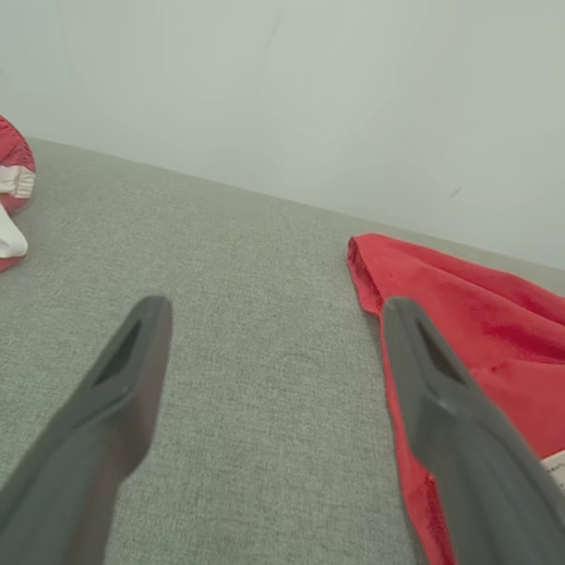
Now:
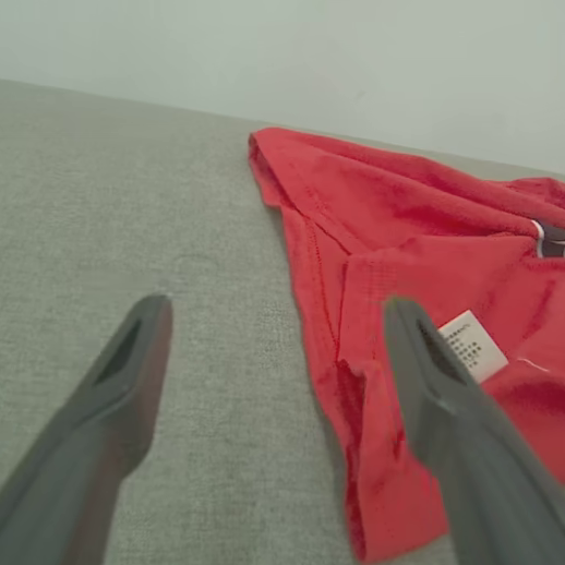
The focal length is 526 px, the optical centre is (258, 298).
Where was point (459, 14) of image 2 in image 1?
[554, 129]
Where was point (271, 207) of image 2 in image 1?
[367, 312]
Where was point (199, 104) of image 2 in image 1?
[293, 189]
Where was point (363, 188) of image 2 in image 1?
[457, 302]
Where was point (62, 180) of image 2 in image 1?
[183, 268]
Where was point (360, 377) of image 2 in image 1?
hidden
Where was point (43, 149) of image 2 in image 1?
[166, 237]
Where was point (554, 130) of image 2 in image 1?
out of view
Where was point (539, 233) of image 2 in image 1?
out of view
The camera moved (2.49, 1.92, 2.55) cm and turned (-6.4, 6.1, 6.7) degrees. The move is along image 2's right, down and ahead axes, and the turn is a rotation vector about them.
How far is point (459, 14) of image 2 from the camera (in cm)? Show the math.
In image 1: (554, 129)
Lens distortion: small
Corrected for the turn = (554, 129) rotated by (6.4, -6.1, -6.7) degrees = (471, 42)
Shift in y = 42 - 14 = 28 px
Pixels from centre = 42 - 298 = -256 px
Depth = (focal length * move down - pixels from centre * move ahead) / shift = (526 * 1.92 - (-256) * 2.55) / 28 = (1009.92 - (-652.8)) / 28 = 1662.72 / 28 = 59.4 cm
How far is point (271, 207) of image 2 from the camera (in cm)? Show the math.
In image 1: (367, 312)
Lens distortion: small
Corrected for the turn = (367, 312) rotated by (6.4, -6.1, -6.7) degrees = (308, 244)
Shift in x = 308 - 271 = 37 px
Pixels from centre = 308 - 258 = 50 px
Depth = (focal length * move right - pixels from centre * move ahead) / shift = (526 * 2.49 - 50 * 2.55) / 37 = (1309.74 - 127.5) / 37 = 1182.24 / 37 = 32.0 cm
